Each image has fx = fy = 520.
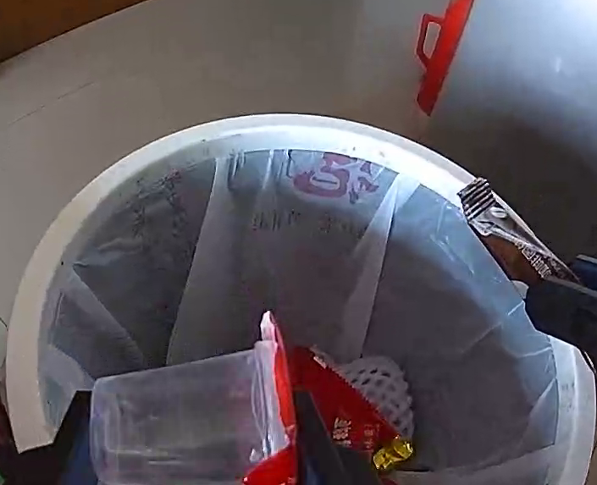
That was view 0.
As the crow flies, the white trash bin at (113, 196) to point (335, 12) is 140 centimeters.
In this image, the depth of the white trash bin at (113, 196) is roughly 21 centimeters.
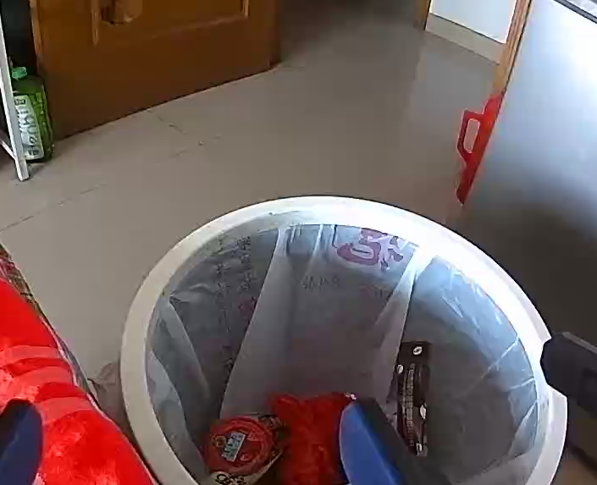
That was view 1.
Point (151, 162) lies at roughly 116 centimeters from the camera.
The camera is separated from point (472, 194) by 73 centimeters.
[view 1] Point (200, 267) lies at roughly 30 centimeters from the camera.
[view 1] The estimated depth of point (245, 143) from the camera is 128 centimeters.
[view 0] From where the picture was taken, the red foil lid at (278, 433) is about 10 centimeters away.
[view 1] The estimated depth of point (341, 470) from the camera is 33 centimeters.
